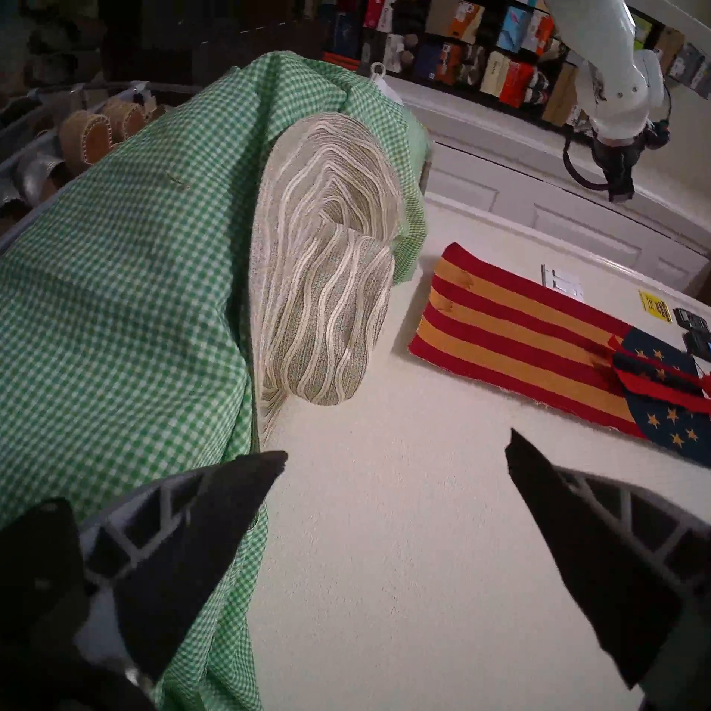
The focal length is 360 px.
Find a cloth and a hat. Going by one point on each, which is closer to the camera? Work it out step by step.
Cloth: at (76, 337), depth ≈ 18.4 cm
Hat: at (325, 290), depth ≈ 32.9 cm
Depths: 18.4 < 32.9
Closer to the camera: cloth
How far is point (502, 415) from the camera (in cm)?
63.2
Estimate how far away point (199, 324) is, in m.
0.20
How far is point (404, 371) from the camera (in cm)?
64.1
